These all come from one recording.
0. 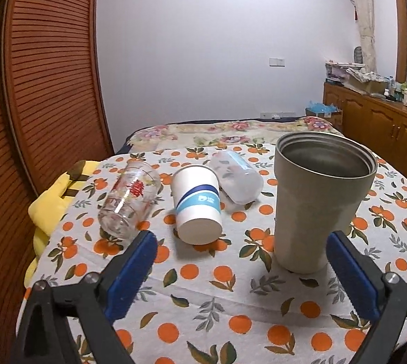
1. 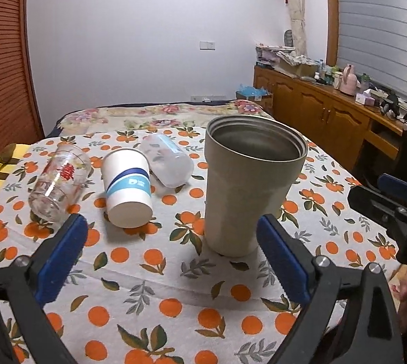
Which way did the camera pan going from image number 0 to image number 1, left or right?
Right

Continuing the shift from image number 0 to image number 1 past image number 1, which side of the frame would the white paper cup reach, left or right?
Left

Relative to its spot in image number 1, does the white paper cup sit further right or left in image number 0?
Right

